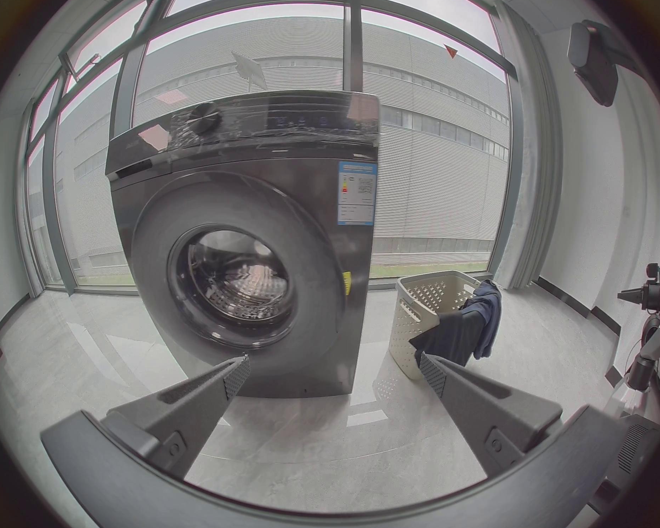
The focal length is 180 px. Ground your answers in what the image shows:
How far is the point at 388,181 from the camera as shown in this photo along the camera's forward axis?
1.052 metres

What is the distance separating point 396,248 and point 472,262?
0.844m

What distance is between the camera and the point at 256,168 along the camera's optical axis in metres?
0.266

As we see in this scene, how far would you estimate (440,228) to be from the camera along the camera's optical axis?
1.228 meters

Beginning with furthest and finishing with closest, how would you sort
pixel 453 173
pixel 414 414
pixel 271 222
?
pixel 453 173 → pixel 414 414 → pixel 271 222

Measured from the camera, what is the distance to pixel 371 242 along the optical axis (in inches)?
13.51

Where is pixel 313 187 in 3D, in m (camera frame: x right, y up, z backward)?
(-0.027, 0.126, -0.290)

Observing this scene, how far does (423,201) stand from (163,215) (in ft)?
4.324

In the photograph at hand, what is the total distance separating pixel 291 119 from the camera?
0.238 metres

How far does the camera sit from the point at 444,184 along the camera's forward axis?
1095mm

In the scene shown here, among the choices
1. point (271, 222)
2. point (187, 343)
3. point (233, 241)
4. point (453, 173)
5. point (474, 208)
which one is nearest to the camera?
point (271, 222)

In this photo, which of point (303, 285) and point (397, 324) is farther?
point (397, 324)

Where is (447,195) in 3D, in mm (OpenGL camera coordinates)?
(837, 494, -1129)

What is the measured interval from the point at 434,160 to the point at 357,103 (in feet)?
3.629

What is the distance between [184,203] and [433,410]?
90.2 cm

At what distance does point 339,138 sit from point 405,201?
1.006m

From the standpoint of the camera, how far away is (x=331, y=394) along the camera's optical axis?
0.556 metres

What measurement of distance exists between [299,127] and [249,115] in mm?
86

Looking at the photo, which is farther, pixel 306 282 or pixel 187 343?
pixel 187 343

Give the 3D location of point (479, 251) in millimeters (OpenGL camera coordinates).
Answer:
(1337, 118, -1366)

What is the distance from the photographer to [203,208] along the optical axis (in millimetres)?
261

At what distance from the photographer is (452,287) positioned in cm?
75.6
